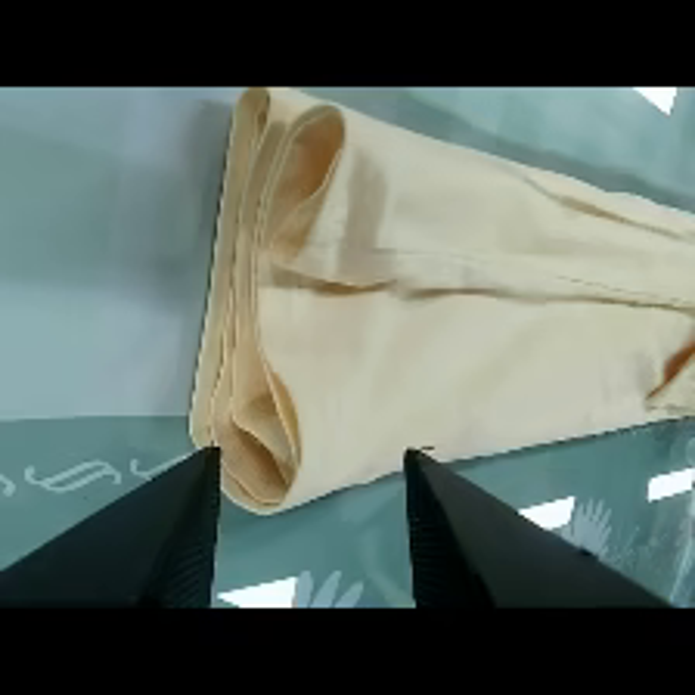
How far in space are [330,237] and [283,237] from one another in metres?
0.02

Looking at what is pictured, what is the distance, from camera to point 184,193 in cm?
23.8

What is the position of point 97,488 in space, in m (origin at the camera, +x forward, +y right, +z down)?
(0.238, -0.072, 0.041)

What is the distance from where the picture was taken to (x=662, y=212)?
0.49m

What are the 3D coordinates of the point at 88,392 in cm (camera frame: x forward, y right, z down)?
(22.9, -7.2, 1.0)

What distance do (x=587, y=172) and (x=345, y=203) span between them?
0.795 ft

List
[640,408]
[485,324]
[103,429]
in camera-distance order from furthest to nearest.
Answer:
[640,408] → [485,324] → [103,429]

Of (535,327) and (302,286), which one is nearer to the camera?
(302,286)

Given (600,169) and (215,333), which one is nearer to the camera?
(215,333)

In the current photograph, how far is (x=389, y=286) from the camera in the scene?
295mm

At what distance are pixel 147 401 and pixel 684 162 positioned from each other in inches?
17.95

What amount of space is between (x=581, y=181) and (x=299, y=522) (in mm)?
260

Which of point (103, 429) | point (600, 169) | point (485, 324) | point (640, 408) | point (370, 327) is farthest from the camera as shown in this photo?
point (640, 408)

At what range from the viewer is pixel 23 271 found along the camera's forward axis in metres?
0.21

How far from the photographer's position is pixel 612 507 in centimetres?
57.8

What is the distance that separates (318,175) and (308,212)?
0.52 inches

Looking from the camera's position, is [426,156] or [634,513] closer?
[426,156]

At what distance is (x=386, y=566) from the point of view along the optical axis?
0.36 m

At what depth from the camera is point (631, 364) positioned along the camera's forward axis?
0.51m

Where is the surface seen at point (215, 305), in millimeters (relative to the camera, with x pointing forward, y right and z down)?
(252, -37, -18)

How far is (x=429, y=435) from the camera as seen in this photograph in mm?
334

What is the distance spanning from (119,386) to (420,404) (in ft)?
0.45

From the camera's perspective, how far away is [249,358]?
9.87 inches
